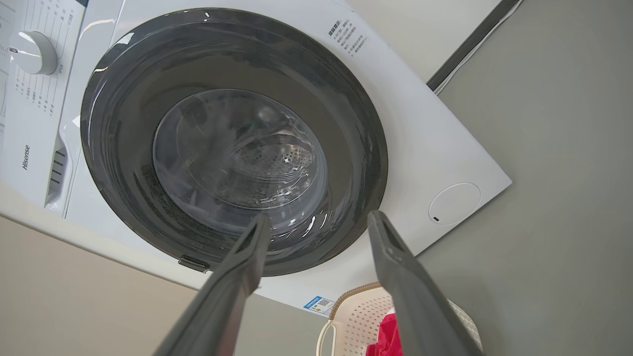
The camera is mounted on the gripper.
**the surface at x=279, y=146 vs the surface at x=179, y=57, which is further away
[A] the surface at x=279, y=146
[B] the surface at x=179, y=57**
A

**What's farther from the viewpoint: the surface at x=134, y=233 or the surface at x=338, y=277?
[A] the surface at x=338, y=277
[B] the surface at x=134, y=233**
A

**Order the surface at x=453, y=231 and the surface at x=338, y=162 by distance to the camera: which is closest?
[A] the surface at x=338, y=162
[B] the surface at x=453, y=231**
A

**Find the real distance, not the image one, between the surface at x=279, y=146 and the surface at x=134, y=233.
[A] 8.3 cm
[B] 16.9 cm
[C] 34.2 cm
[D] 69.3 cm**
C

